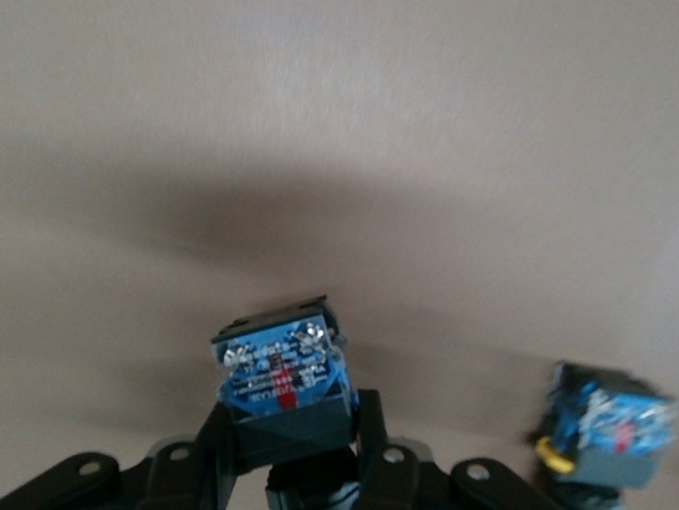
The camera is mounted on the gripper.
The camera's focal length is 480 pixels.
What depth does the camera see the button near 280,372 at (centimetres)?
Estimated at 14.2 centimetres.
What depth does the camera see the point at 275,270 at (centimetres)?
Estimated at 19.5 centimetres.
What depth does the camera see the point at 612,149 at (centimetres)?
Estimated at 19.4 centimetres.
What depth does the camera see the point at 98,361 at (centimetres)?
Estimated at 19.8 centimetres.
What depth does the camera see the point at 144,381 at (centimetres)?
Estimated at 20.1 centimetres.
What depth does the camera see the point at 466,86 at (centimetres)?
Estimated at 18.5 centimetres.
